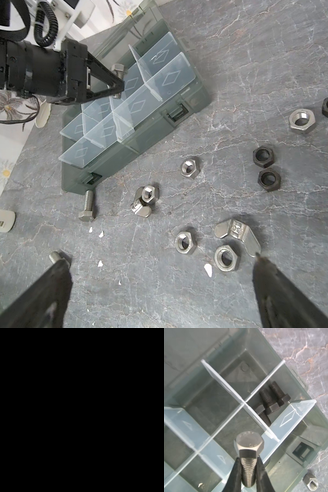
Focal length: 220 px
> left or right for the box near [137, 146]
Left
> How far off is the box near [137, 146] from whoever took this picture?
Approx. 13.6 inches
